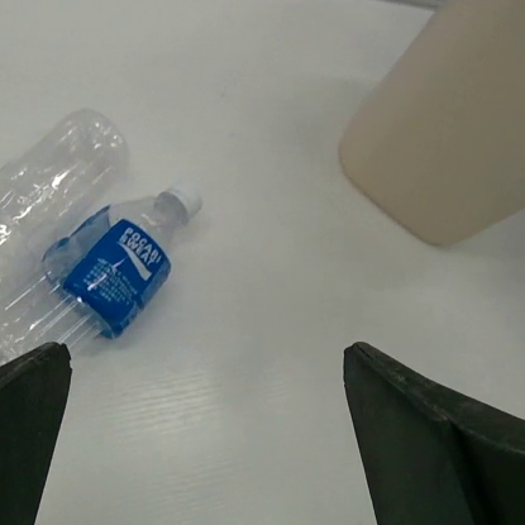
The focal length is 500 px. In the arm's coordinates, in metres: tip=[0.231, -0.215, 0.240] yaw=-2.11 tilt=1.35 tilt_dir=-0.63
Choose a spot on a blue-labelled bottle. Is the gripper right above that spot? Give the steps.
Blue-labelled bottle: at (118, 275)
Spot straight below the gripper: (103, 455)
Offset right in the image ≈ -0.009 m (measured parallel to the ground, though from here the point appears right of the landing spot)
Offset up in the image ≈ 0.105 m
Image right, in the arm's axes = (cos(yaw), sin(yaw)) = (cos(-2.11), sin(-2.11)) = (-0.513, -0.858)
Image up, in the arm's axes = (-sin(yaw), cos(yaw)) = (0.858, -0.513)
Move = offset right * image right + offset up * image up = -0.009 * (-0.513, -0.858) + 0.105 * (0.858, -0.513) = (0.095, -0.046) m
Target = tip + move = (0.231, -0.215) + (0.095, -0.046) = (0.326, -0.261) m
Distance to move = sqrt(0.095^2 + (-0.046)^2) = 0.106 m
Lined up (within 0.02 m)? 0.106 >= 0.02, so no
